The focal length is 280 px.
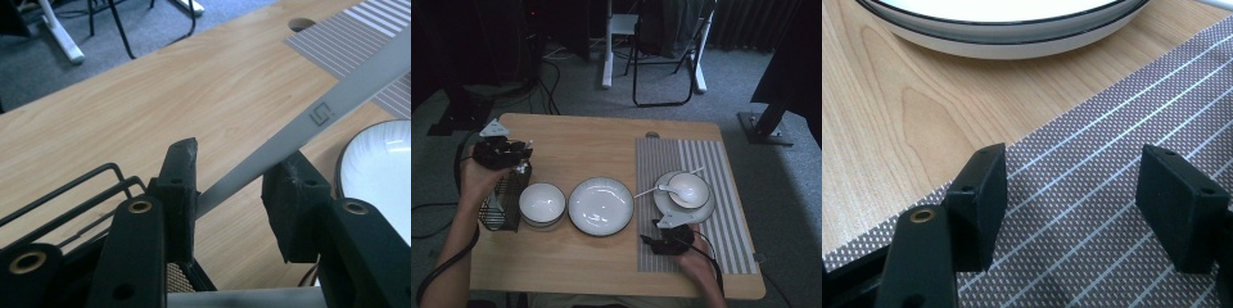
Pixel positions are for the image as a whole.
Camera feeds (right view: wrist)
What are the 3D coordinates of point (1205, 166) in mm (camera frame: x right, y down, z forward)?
(77, 5, 116)

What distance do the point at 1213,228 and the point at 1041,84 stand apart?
10.2 cm

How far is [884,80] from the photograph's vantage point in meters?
0.146

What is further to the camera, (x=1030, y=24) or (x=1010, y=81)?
(x=1010, y=81)

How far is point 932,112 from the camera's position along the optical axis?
0.135 m

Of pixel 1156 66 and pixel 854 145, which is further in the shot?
pixel 1156 66

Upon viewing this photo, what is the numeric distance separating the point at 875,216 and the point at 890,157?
2.6cm

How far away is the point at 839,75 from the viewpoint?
14.8 cm

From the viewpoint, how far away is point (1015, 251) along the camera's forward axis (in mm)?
102

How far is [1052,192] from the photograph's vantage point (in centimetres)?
11.2

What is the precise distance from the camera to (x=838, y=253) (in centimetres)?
10.4

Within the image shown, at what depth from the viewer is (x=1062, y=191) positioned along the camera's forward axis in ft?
0.369

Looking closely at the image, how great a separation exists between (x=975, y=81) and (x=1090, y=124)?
2.47 inches

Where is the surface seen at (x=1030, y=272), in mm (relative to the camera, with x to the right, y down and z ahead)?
(1, 42, 98)

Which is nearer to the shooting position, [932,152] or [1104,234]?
[1104,234]

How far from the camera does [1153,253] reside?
0.099 m

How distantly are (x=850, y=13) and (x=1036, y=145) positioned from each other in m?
0.146
